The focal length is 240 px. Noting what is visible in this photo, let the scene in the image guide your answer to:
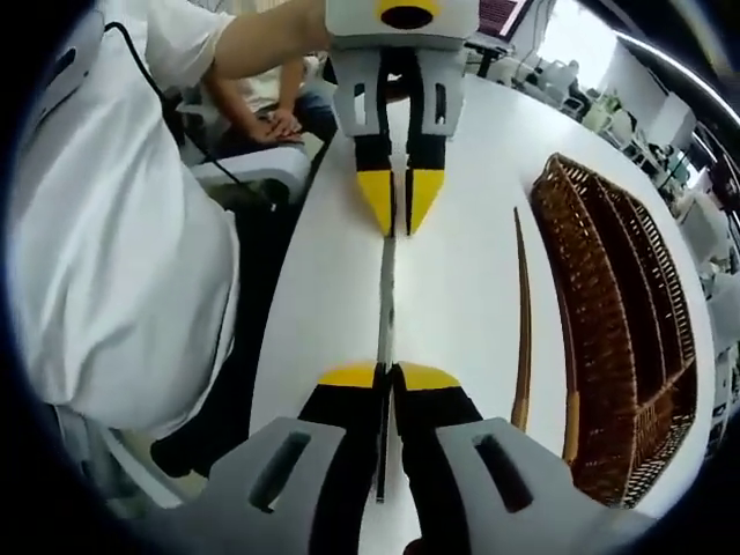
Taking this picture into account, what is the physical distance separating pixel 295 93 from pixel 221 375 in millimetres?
755

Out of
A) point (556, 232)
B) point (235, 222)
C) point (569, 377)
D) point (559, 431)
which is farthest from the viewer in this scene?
point (235, 222)

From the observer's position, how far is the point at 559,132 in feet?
1.267

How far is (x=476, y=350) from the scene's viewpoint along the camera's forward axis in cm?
13.1

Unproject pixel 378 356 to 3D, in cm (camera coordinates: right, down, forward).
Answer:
(-0.3, 5.2, 12.4)

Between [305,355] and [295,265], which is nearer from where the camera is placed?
[305,355]

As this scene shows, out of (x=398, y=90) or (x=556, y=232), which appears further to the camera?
(x=556, y=232)

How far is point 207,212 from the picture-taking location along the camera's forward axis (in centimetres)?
20.1

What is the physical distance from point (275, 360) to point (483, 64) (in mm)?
991

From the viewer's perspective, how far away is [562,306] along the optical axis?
15.4cm

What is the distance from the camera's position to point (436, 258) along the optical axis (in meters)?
0.162

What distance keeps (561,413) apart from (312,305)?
18.1 centimetres

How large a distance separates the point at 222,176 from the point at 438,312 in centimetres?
38.9

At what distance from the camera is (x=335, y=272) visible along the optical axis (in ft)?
0.484

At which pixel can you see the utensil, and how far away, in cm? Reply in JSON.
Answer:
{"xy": [386, 303], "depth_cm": 14.1}

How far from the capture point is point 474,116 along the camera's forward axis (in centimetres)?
31.2

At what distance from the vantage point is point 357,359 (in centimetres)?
12.2

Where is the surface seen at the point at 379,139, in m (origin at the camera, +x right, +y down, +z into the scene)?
(-0.003, -0.069, 0.130)
